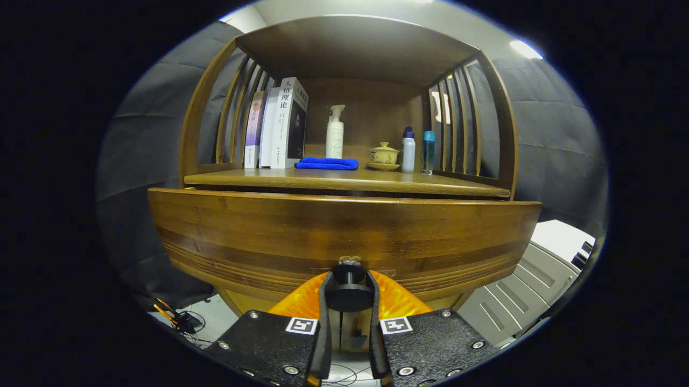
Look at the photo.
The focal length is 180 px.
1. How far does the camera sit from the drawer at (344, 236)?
That's 14.8 centimeters.
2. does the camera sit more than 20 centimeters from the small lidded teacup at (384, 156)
yep
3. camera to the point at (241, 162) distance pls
Estimated at 36.9 centimeters.
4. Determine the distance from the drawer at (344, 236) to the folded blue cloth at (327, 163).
27.7 centimeters or so.
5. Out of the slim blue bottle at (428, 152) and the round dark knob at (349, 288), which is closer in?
That would be the round dark knob.
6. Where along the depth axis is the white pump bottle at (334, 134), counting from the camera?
Close to 41.2 centimeters.
